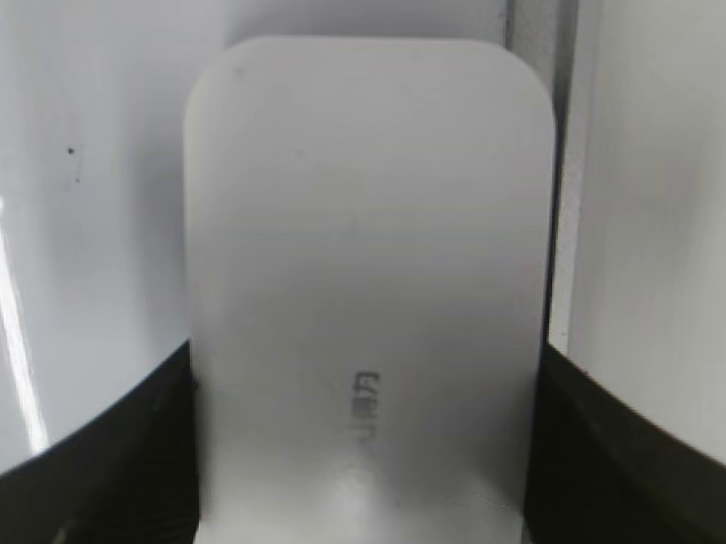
farther object (the eraser at (369, 260) | the surface at (18, 192))	the surface at (18, 192)
3D dist the eraser at (369, 260) to the surface at (18, 192)	0.09 metres
the surface at (57, 170) distance from the surface at (48, 88)	0.02 metres
farther from camera (the surface at (33, 228) vs the surface at (200, 172))	the surface at (33, 228)
the surface at (140, 343) camera range	0.15 metres
the surface at (57, 170) camera depth	0.13 metres
depth at the surface at (48, 88)	0.13 metres
